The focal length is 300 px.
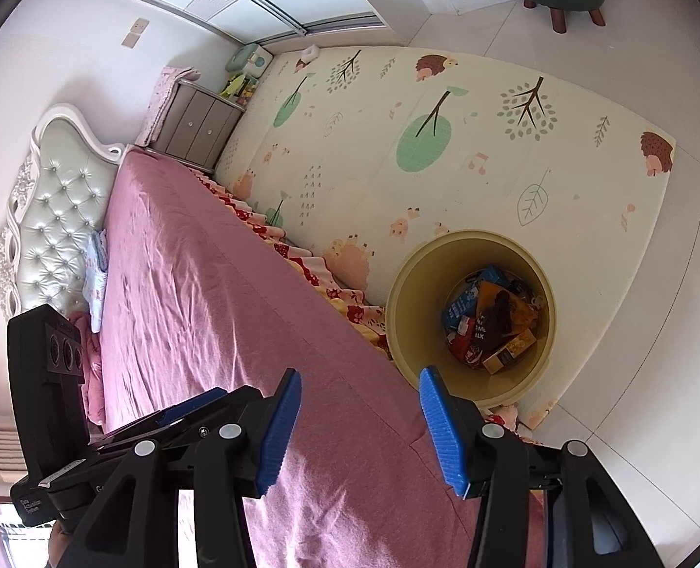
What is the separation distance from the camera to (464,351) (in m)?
0.63

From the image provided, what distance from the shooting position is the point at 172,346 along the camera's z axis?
0.48m

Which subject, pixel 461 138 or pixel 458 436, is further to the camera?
pixel 461 138

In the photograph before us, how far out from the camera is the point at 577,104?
524mm

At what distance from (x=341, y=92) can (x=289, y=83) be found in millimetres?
437

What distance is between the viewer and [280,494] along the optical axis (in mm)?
279

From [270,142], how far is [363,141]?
543 mm

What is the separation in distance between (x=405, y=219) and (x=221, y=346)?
0.60 metres

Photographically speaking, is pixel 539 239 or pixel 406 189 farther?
pixel 406 189

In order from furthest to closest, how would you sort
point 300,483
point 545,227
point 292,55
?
point 292,55 > point 545,227 > point 300,483

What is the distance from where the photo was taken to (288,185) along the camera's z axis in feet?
3.65

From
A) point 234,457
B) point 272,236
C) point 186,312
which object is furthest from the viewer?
point 272,236

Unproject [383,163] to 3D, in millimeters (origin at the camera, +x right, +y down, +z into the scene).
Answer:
(101, -374, 870)

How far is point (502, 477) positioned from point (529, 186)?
74.9 cm

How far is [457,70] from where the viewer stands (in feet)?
2.43

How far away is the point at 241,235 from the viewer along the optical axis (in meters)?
0.69

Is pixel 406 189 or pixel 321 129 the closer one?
pixel 406 189

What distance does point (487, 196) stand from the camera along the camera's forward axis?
2.234 ft

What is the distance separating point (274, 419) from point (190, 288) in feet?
1.50

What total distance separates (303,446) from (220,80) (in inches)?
82.68

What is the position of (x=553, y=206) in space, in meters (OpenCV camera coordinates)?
(0.482, -0.193, 0.579)

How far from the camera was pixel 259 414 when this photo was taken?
0.09 m

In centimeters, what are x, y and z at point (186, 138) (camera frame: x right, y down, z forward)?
(-89.7, -80.4, 132.0)
